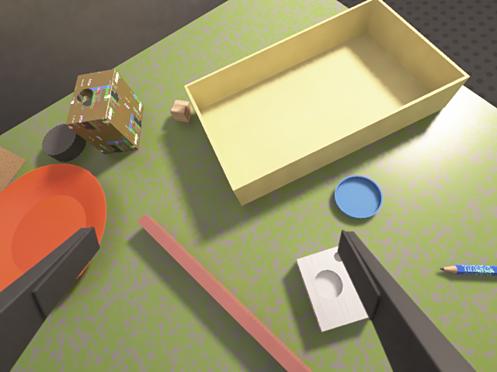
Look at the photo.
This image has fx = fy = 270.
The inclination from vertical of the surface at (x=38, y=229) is 90 deg.
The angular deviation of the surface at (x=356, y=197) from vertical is 90 deg.
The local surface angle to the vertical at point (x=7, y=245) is 67 deg.
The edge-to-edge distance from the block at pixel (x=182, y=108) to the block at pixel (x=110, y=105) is 54 mm.
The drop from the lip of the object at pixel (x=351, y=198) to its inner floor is 6 mm.
